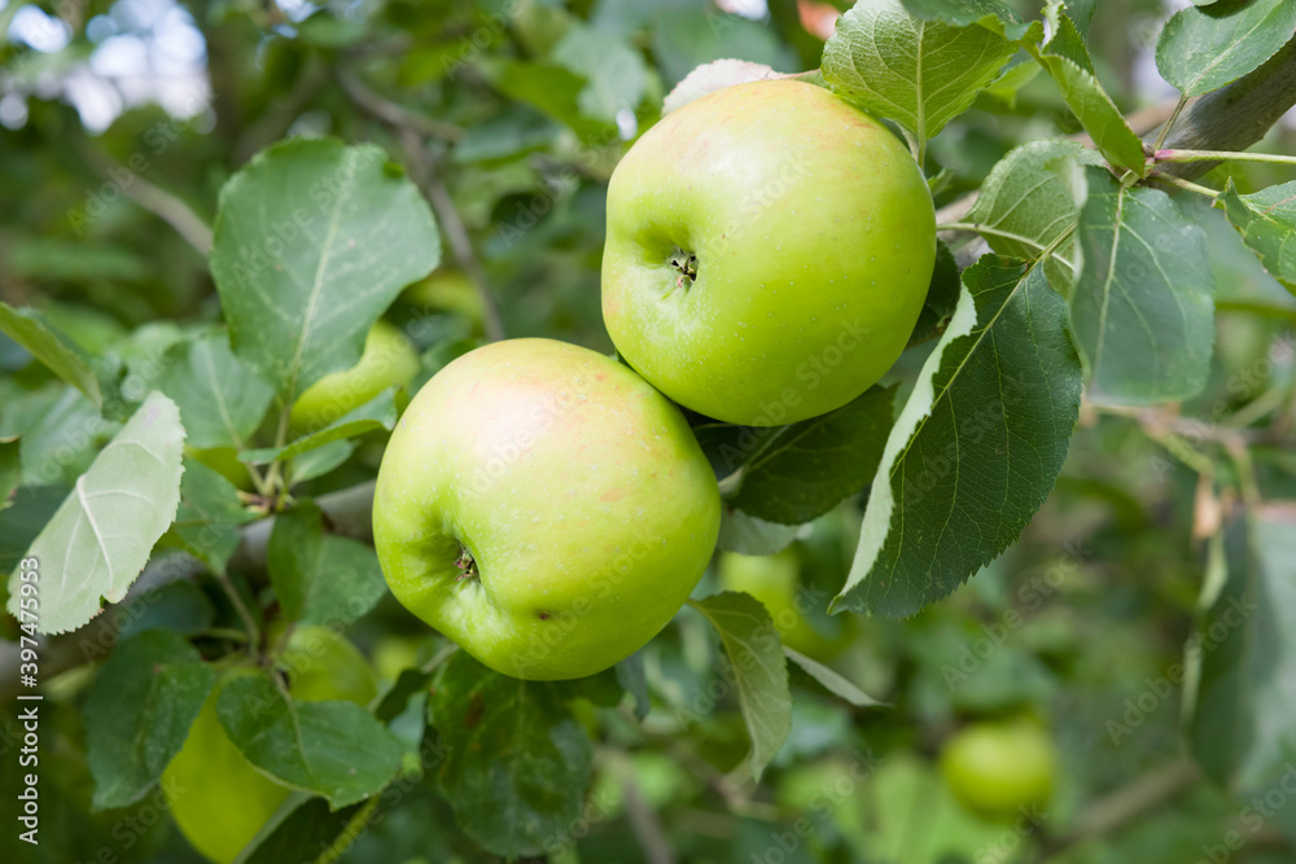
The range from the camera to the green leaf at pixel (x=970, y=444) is 25 cm.
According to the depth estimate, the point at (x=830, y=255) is 23 cm from the camera.
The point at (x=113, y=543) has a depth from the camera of 26 cm.
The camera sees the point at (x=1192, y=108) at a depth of 26 cm.
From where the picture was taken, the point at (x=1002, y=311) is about 25 cm away.
